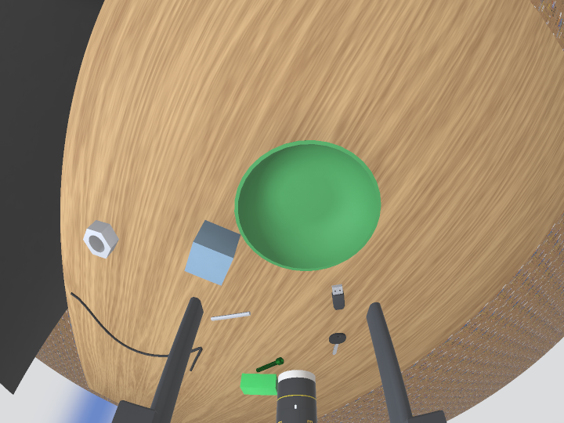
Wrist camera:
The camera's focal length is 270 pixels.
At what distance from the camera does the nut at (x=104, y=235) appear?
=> Maybe 25.6cm.
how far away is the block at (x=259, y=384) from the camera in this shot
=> That's 39.0cm.
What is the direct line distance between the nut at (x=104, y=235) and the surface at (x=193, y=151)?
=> It's about 15.0cm.
